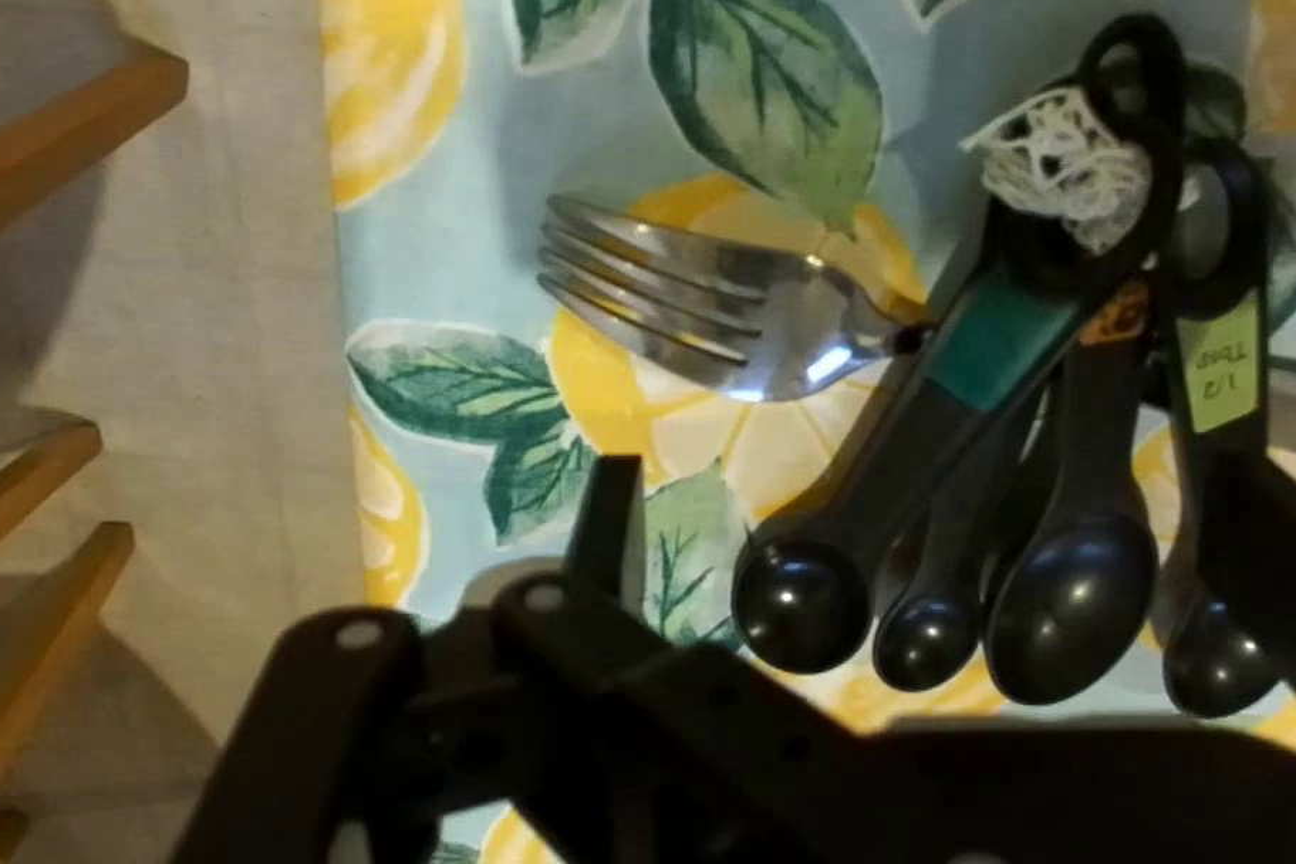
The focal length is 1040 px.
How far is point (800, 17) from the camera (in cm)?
17.5
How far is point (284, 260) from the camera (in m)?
1.002
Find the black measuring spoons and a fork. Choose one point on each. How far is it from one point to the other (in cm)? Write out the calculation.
Black measuring spoons: pixel (1090, 445), depth ~ 20.0 cm
Fork: pixel (799, 326), depth ~ 18.9 cm
Gap in the image plane ~ 6.1 cm
Depth gap = 20.0 - 18.9 = 1.1 cm
Straight-line distance = sqrt(gap in the image plane**2 + depth gap**2) = sqrt(6.1**2 + 1.1**2) = 6.2 cm
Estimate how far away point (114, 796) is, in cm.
135.3
